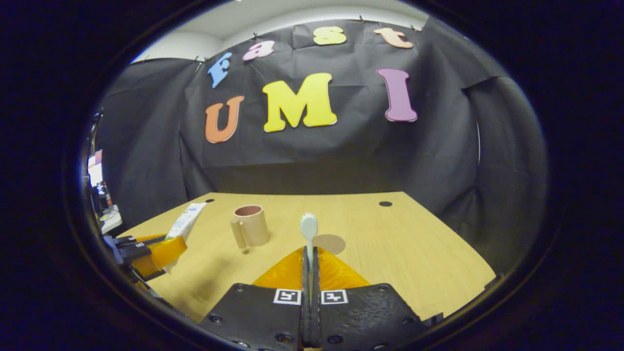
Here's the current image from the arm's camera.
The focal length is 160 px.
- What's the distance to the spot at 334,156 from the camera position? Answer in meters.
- 0.674m.
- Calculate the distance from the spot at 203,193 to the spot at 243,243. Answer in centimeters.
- 83.2cm.
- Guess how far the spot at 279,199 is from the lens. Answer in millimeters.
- 719mm.
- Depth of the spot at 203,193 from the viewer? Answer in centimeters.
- 88.2cm.
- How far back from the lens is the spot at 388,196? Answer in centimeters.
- 63.9cm.
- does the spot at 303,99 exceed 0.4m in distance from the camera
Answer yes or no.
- Yes.
